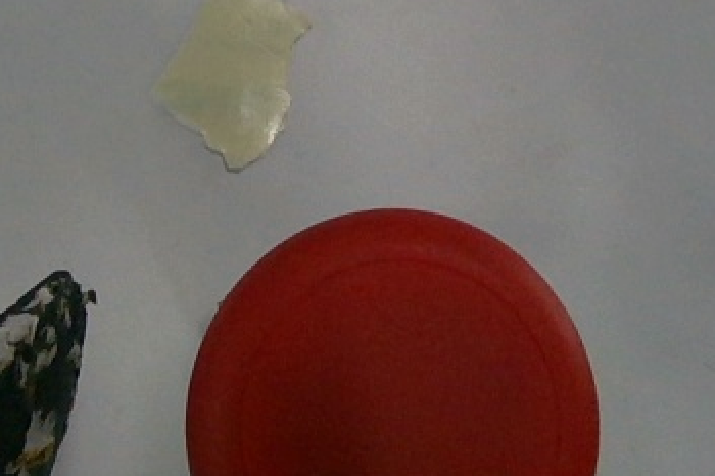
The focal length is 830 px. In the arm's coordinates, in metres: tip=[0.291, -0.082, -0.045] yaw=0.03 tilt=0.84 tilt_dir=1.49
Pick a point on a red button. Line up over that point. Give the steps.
Red button: at (393, 401)
Where the gripper would land: (430, 304)
Error right in the image: about -0.008 m
Error up in the image: about -0.011 m
Image right, in the arm's axes = (cos(yaw), sin(yaw)) = (cos(0.03), sin(0.03)) = (1.000, 0.030)
Image up, in the arm's axes = (-sin(yaw), cos(yaw)) = (-0.030, 1.000)
Move = error right * image right + error up * image up = -0.008 * (1.000, 0.030) + (-0.011) * (-0.030, 1.000) = (-0.008, -0.011) m
New position = tip + move = (0.291, -0.082) + (-0.008, -0.011) = (0.283, -0.093) m
Length of the move = sqrt((-0.008)^2 + (-0.011)^2) = 0.014 m
Lined up before moving (within 0.02 m)? 0.014 < 0.02, so yes
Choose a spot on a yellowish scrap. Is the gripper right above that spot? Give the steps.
Yellowish scrap: at (233, 72)
Where the gripper would land: (430, 304)
Error right in the image: about -0.026 m
Error up in the image: about 0.045 m
Image right, in the arm's axes = (cos(yaw), sin(yaw)) = (cos(0.03), sin(0.03)) = (1.000, 0.030)
Image up, in the arm's axes = (-sin(yaw), cos(yaw)) = (-0.030, 1.000)
Move = error right * image right + error up * image up = -0.026 * (1.000, 0.030) + 0.045 * (-0.030, 1.000) = (-0.027, 0.044) m
New position = tip + move = (0.291, -0.082) + (-0.027, 0.044) = (0.264, -0.038) m
Length of the move = sqrt((-0.027)^2 + 0.044^2) = 0.052 m
Lined up (within 0.02 m)? 0.052 >= 0.02, so no
